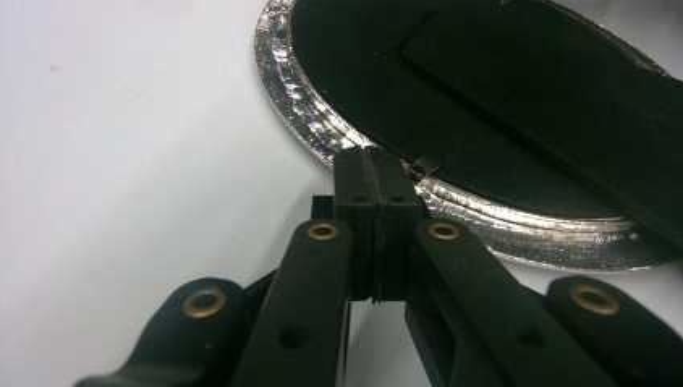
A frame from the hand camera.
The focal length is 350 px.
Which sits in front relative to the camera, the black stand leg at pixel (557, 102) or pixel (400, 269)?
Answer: That would be pixel (400, 269).
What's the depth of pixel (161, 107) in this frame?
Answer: It's 12.4 centimetres away.
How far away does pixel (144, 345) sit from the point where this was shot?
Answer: About 4.9 centimetres.
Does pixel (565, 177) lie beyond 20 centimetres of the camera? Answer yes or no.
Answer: no
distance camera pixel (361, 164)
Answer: Around 9.0 centimetres.
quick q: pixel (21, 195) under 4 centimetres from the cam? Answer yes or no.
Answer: no
